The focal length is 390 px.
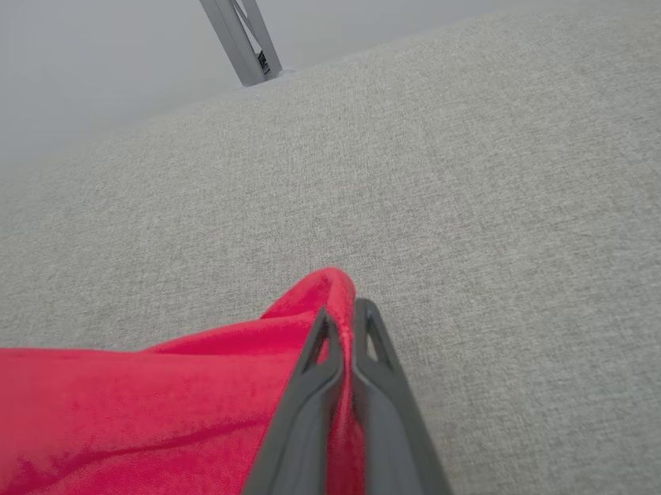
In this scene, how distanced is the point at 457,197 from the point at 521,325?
0.211ft

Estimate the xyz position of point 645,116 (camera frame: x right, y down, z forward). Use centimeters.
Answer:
(14.8, -6.2, 17.4)

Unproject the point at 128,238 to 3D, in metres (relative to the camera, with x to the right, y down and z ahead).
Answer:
(-0.112, -0.005, 0.217)

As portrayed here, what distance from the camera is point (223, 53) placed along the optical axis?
56.1cm

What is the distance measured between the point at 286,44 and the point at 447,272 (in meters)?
0.524

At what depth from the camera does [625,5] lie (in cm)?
24.5

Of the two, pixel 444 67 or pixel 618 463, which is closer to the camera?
pixel 618 463

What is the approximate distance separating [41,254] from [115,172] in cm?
7.5

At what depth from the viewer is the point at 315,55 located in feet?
1.885

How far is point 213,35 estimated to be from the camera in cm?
54.2

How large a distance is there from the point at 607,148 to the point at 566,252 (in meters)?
0.064

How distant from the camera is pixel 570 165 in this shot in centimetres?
16.8

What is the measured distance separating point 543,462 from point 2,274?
289mm

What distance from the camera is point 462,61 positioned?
247 mm

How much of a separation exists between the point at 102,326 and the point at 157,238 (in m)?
0.052

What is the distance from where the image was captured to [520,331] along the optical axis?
130mm

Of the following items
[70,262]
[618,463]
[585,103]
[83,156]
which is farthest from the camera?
[83,156]

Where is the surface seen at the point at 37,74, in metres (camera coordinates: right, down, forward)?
(-0.429, -0.254, 0.566)

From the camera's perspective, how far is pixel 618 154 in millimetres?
165

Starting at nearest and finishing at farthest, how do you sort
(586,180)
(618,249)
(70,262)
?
(618,249)
(586,180)
(70,262)

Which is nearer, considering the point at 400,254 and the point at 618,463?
the point at 618,463

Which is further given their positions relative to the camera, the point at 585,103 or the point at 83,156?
the point at 83,156

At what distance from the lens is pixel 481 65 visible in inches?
9.32
